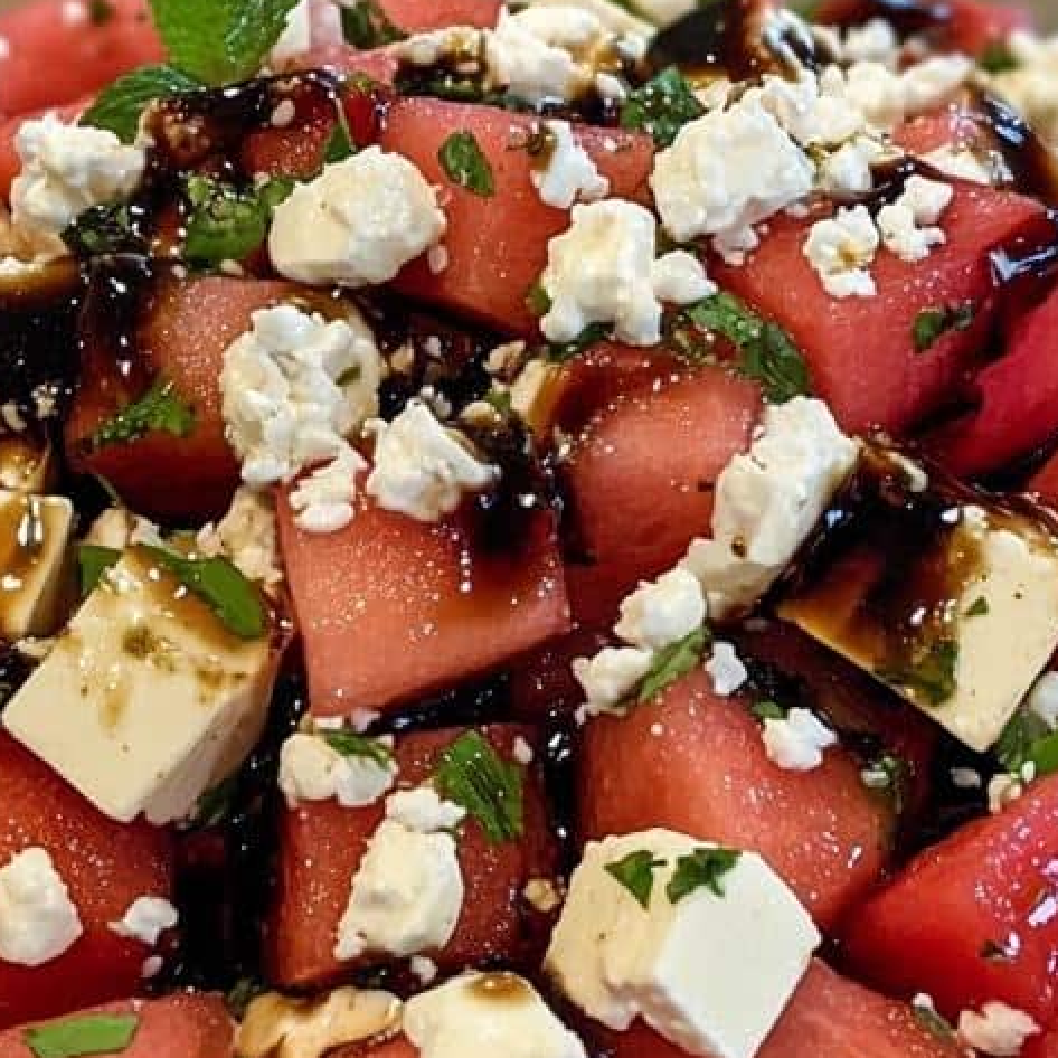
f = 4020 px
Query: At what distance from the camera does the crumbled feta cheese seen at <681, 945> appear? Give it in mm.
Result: 390 mm
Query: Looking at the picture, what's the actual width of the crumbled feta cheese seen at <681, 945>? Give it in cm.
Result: 2.5 cm
